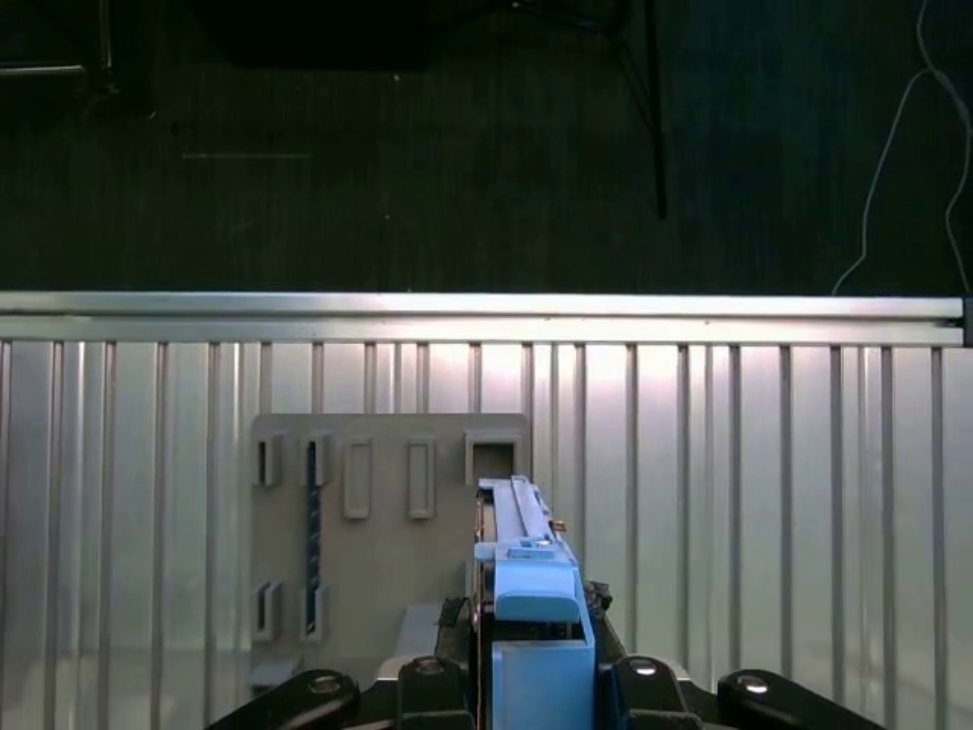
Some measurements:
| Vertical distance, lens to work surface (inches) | 18.0 |
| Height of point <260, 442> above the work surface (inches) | 1.1 |
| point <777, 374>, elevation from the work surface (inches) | 0.0 |
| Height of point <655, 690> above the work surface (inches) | 13.7 |
